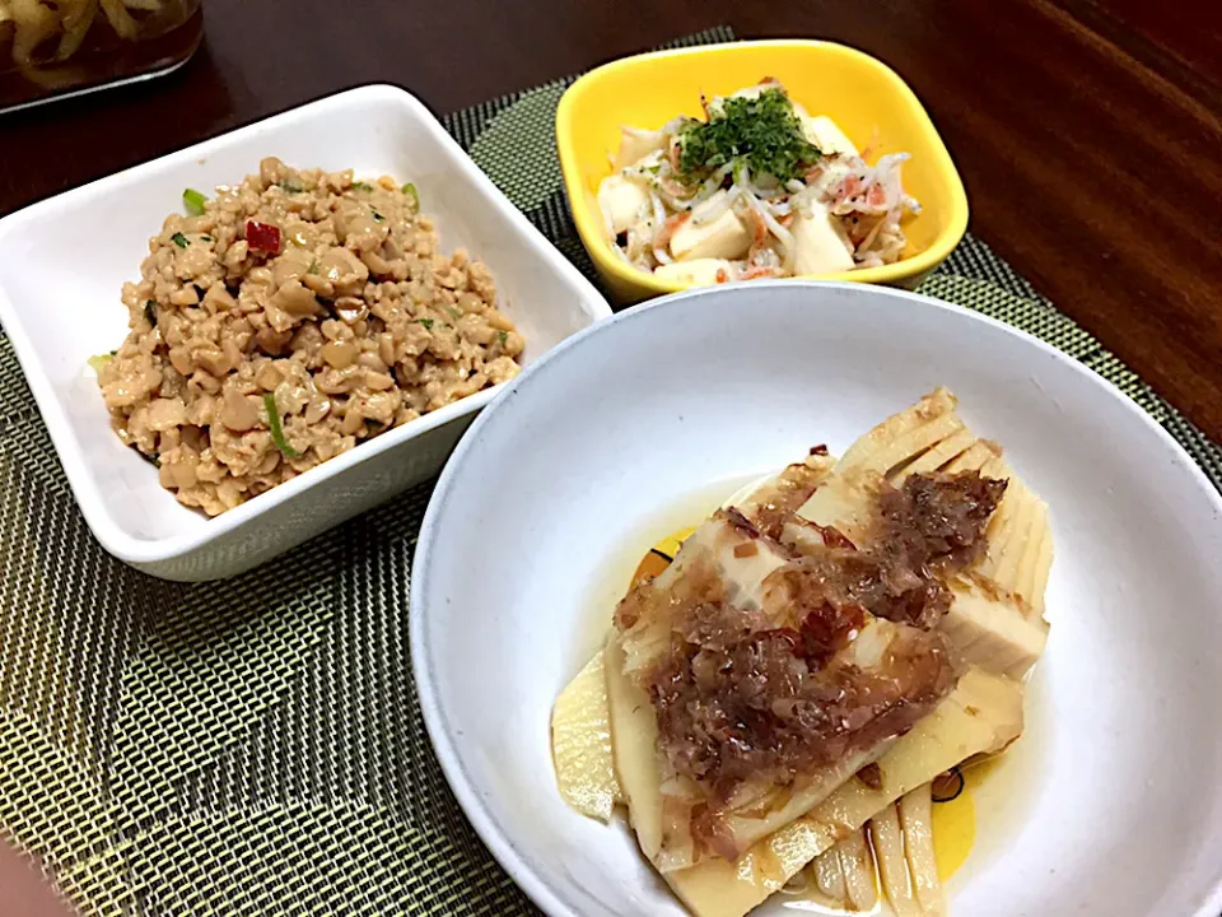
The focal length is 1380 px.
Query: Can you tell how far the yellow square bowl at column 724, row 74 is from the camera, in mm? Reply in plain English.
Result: I'd estimate 401 mm.
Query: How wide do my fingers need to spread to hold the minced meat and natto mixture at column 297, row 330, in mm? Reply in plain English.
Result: About 93 mm, judging by the image.
